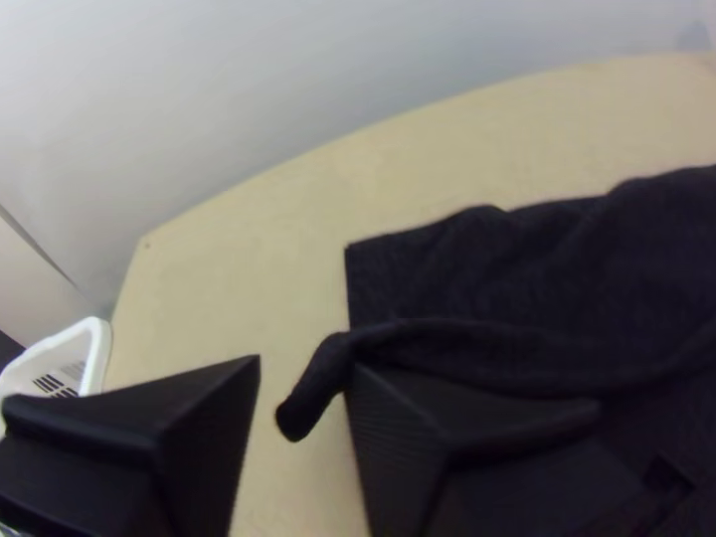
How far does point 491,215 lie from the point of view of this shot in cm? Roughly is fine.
19

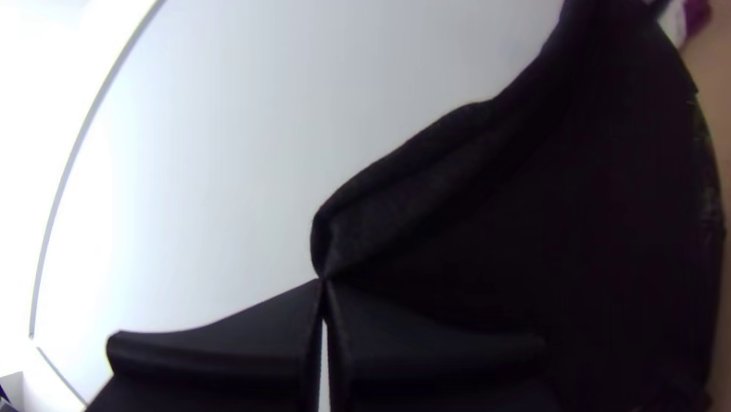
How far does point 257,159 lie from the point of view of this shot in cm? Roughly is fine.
59

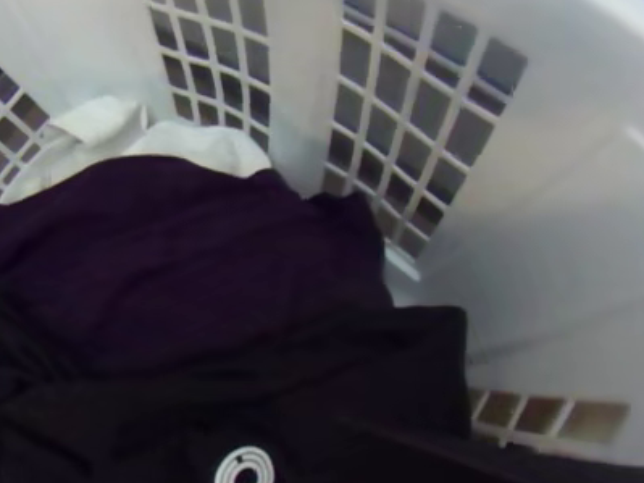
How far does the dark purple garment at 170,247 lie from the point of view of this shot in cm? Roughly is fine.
23

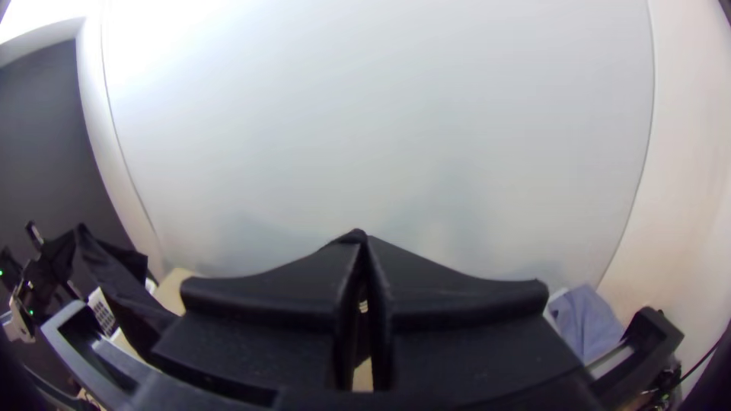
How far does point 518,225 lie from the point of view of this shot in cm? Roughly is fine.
55

